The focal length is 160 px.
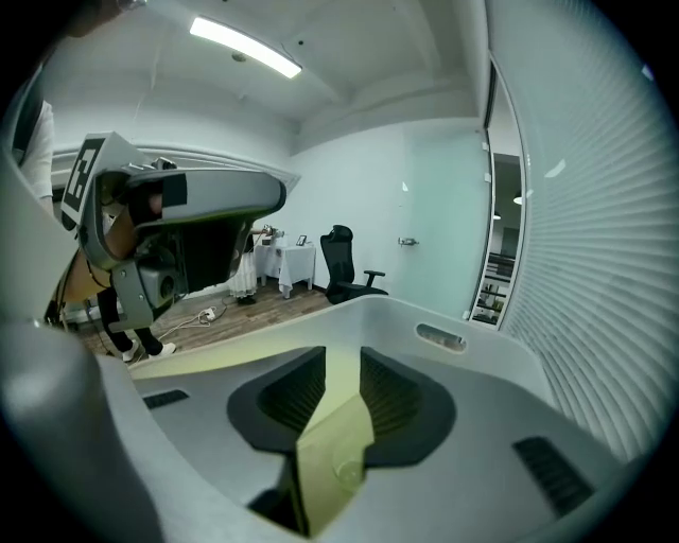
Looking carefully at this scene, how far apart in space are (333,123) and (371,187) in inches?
51.65

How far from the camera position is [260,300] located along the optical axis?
2.144 m

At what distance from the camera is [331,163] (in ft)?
6.776

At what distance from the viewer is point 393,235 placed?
68.13 inches

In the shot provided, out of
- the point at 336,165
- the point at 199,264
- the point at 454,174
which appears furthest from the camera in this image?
the point at 336,165

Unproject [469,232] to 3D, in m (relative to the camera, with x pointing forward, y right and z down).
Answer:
(1.253, 1.203, -0.344)

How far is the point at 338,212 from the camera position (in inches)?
83.61

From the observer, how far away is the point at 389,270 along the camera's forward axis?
181.7cm

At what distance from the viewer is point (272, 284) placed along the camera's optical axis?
2718 mm

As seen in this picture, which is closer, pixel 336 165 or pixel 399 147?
pixel 399 147

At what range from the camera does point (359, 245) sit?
2.016m

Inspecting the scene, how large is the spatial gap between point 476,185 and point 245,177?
72.01 inches

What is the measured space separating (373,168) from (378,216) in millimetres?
606

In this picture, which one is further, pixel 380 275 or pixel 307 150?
pixel 307 150

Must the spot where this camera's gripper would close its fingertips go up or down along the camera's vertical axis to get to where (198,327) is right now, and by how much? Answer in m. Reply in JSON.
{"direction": "down", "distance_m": 0.595}

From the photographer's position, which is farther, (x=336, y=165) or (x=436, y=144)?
(x=336, y=165)

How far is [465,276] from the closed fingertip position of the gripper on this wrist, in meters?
1.721

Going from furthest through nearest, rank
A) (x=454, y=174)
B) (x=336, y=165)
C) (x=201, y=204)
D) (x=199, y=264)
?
(x=336, y=165)
(x=454, y=174)
(x=199, y=264)
(x=201, y=204)

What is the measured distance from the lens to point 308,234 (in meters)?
2.558

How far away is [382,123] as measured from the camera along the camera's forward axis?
59.86 inches

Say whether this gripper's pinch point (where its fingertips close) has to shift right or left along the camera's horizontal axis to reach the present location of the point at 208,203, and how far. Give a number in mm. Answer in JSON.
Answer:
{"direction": "left", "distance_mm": 66}

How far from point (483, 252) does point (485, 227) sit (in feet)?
0.776

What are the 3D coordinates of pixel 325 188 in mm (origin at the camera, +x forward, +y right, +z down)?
(2203, -238, -1194)

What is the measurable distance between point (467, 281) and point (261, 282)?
116.57 inches

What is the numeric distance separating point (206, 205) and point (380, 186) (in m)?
1.960

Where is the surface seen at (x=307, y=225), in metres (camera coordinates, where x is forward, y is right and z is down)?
(2.541, -0.560, -0.721)

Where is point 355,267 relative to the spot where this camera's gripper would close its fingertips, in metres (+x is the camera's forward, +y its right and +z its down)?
(1.988, 0.199, -0.074)
